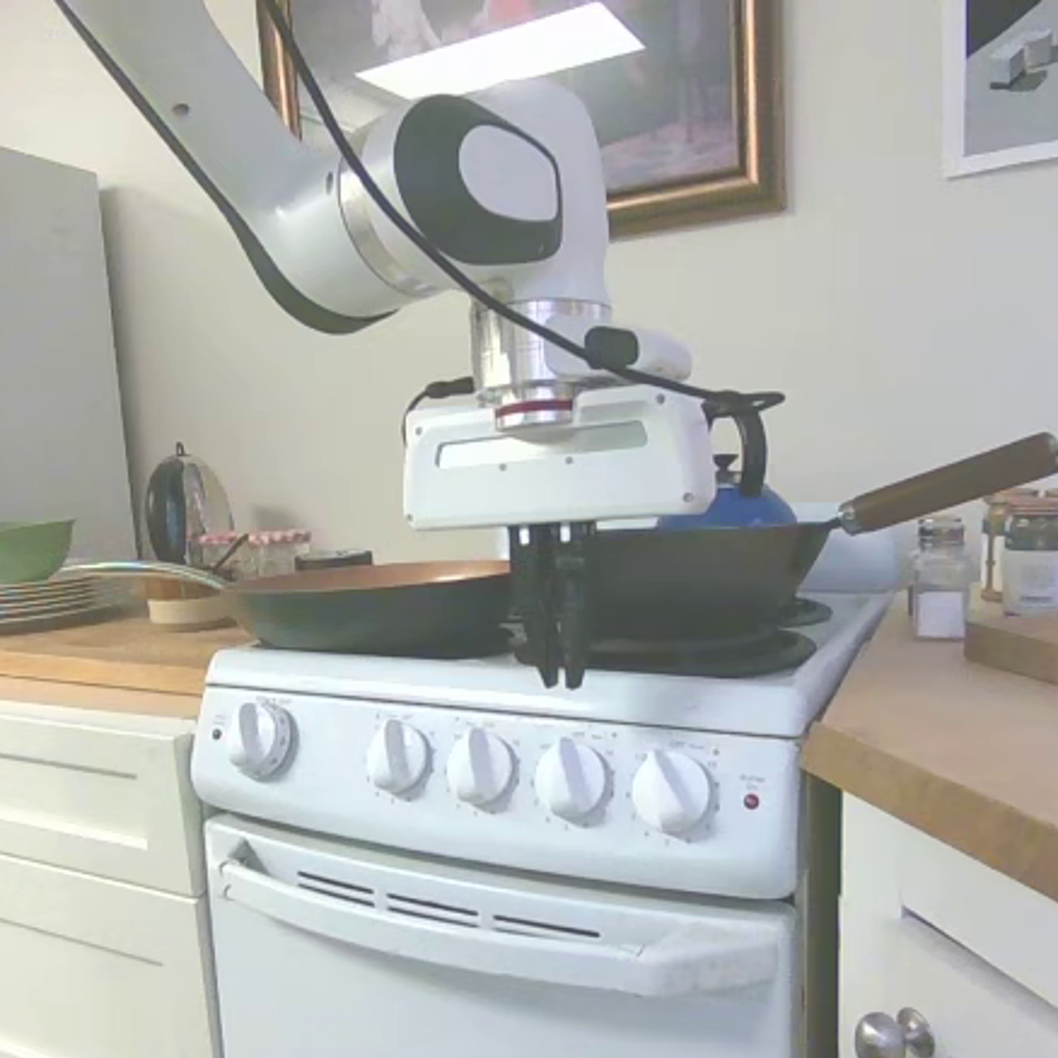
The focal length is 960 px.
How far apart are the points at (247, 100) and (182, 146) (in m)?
0.044
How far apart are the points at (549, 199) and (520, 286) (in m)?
0.050
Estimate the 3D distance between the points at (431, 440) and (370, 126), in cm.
18.7
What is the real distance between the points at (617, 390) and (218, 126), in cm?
25.6
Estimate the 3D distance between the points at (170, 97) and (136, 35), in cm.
3.3
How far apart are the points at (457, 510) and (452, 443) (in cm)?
4.3
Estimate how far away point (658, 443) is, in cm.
53.0
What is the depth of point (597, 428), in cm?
55.1
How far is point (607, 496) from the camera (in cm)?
54.7
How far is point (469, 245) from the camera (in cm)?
48.4
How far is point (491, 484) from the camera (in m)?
0.586
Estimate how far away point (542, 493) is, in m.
0.568
